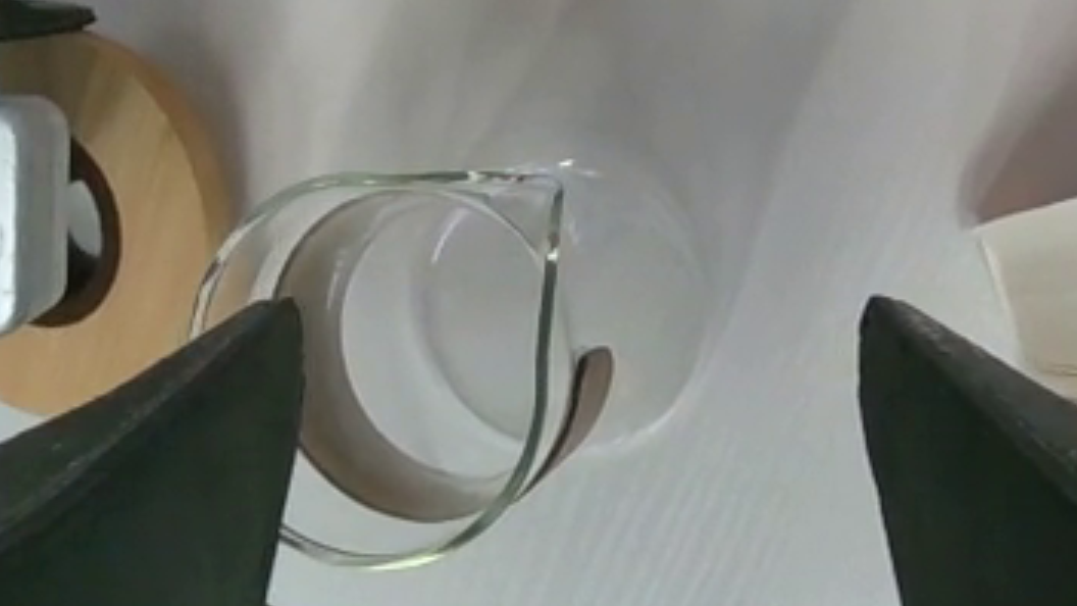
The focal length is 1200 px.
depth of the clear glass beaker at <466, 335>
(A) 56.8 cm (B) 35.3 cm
B

